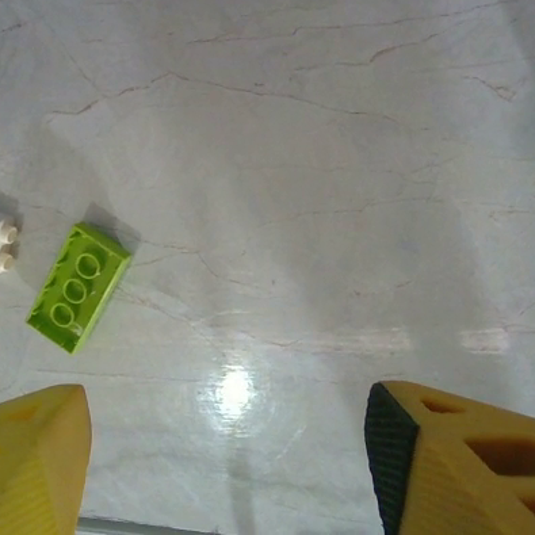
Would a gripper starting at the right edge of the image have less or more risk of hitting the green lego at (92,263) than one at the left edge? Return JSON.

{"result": "less"}

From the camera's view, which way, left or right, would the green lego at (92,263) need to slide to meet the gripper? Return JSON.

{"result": "right"}

